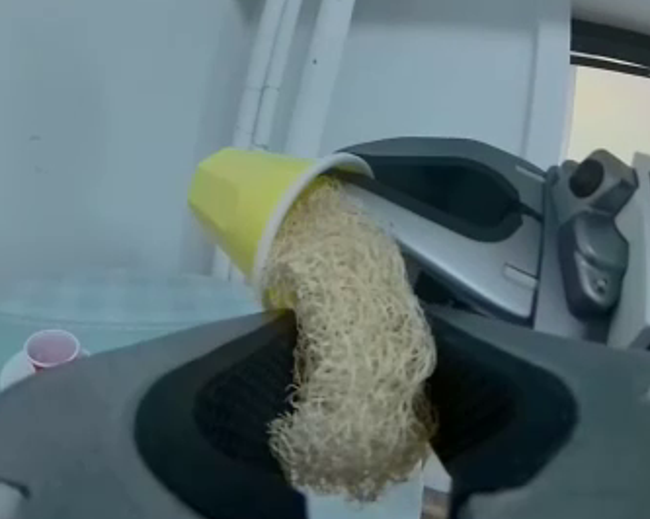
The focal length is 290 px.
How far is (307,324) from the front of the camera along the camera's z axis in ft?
0.31

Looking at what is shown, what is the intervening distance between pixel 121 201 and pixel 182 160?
0.850 feet

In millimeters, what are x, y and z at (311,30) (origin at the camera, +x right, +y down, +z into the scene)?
(-51, -615, 638)

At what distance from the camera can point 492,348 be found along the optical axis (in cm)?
6.5

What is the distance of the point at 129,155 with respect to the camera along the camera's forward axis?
782 millimetres

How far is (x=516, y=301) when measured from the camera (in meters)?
0.10

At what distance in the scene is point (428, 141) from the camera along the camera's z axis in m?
0.13

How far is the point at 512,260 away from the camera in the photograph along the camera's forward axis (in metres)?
0.10

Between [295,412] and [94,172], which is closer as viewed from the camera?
[295,412]

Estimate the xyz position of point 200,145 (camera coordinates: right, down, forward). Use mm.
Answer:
(-477, -401, 1002)

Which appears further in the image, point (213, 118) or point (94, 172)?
point (213, 118)

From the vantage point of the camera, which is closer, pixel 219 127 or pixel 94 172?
pixel 94 172

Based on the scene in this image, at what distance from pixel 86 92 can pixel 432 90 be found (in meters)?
0.99

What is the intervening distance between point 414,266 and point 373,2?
1037 millimetres

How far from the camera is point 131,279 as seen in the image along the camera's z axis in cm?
69.7

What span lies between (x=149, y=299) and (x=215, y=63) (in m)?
0.84

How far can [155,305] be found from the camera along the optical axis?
63.2 cm

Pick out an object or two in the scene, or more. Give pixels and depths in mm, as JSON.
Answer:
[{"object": "straw-coloured scrubber", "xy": [352, 330], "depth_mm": 87}, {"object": "yellow cup", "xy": [244, 199], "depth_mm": 112}]
